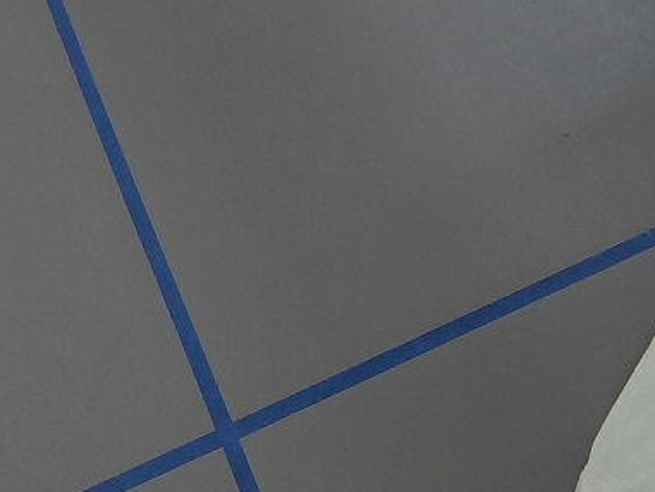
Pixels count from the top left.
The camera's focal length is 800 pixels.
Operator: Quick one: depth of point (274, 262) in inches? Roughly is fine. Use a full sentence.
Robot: The estimated depth of point (274, 262) from the camera is 19 inches.
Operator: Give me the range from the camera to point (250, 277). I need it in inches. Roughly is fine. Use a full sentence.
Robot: Relative to the camera, point (250, 277) sits at a depth of 19 inches.
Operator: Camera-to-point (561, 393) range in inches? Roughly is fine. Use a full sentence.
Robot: The image puts point (561, 393) at a depth of 17 inches.
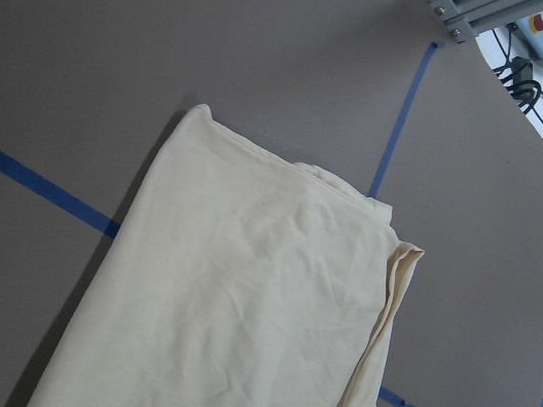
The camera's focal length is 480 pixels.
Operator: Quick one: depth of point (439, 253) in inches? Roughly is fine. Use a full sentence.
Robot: The estimated depth of point (439, 253) from the camera is 20 inches.
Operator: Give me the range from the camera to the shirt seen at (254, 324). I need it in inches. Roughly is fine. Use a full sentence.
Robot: Relative to the camera, the shirt seen at (254, 324) sits at a depth of 14 inches.
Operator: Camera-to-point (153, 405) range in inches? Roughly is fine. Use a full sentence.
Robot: The image puts point (153, 405) at a depth of 12 inches.
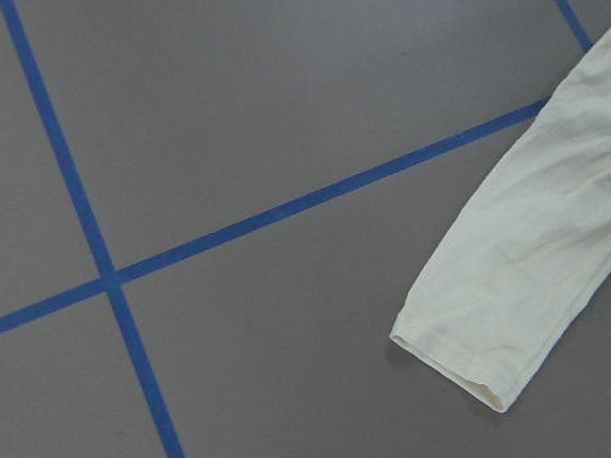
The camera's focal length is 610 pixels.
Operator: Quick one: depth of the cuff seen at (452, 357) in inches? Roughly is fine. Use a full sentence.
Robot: The estimated depth of the cuff seen at (452, 357) from the camera is 16 inches.
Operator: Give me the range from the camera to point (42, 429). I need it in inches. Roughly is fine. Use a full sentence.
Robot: Relative to the camera, point (42, 429) sits at a depth of 15 inches.
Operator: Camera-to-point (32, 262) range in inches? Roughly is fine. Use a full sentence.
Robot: The image puts point (32, 262) at a depth of 16 inches.
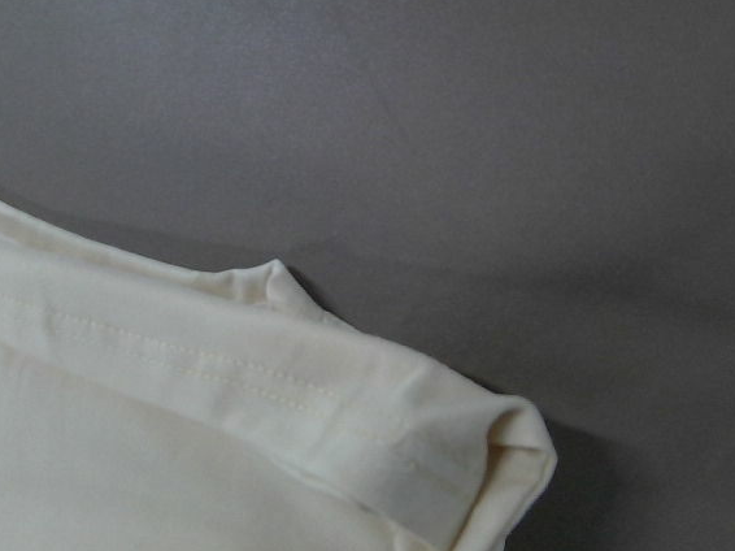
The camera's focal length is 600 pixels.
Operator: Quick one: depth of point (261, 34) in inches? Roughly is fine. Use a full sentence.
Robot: The estimated depth of point (261, 34) from the camera is 7 inches.
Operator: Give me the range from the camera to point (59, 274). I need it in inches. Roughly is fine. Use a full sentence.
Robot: Relative to the camera, point (59, 274) sits at a depth of 8 inches.
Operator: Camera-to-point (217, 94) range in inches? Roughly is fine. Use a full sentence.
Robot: The image puts point (217, 94) at a depth of 7 inches.
